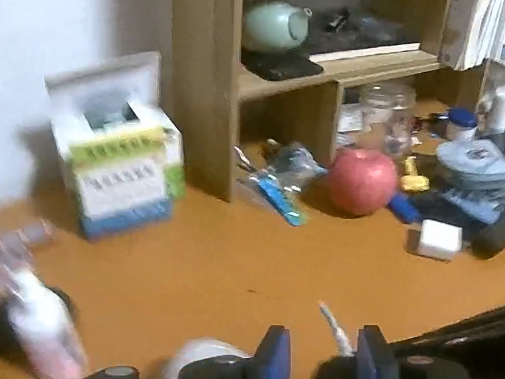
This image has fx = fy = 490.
Width-wise, the apple at (362,176) comes in at 82 millimetres.
Looking at the apple at (362,176) and the white lotion bottle at (39,317), the camera sits closer to the white lotion bottle.
